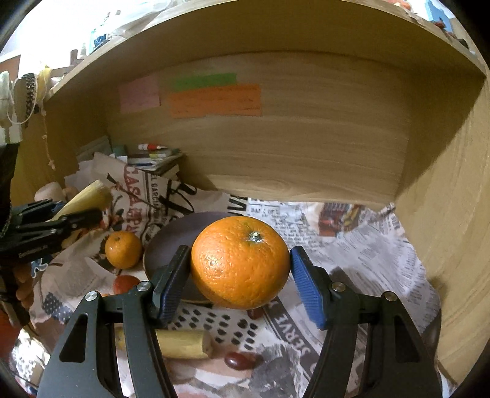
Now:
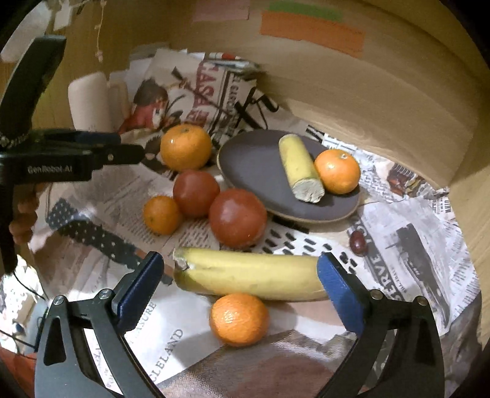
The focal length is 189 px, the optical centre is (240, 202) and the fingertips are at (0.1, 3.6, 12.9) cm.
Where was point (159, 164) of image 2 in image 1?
[109, 263]
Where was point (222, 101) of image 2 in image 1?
[148, 198]
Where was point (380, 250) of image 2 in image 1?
[289, 309]
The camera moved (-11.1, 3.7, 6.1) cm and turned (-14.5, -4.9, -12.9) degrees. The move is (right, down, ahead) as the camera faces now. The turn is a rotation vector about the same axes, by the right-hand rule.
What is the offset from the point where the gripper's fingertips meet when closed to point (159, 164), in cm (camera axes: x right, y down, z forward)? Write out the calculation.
Same point in image 1: (109, 263)
Lens distortion: too large to triangulate
Estimated depth ≈ 24.0 cm
Right of the camera ≈ -11.1 cm
Down from the camera ≈ -5.3 cm
Offset = (right, down, depth) - fingertips = (-11.1, -5.3, 24.0) - (0.1, 3.6, 12.9) = (-11.2, -8.9, 11.1) cm
Would the fingertips close on that exact spot? no
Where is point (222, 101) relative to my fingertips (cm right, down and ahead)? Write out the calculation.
Same point in image 1: (148, 198)
Lens distortion: too large to triangulate
Estimated depth ≈ 29.3 cm
Right of the camera ≈ -3.1 cm
Down from the camera ≈ -17.5 cm
Offset = (right, down, depth) - fingertips = (-3.1, -17.5, 29.3) - (0.1, 3.6, 12.9) = (-3.2, -21.1, 16.4) cm
Would the fingertips close on that exact spot? no
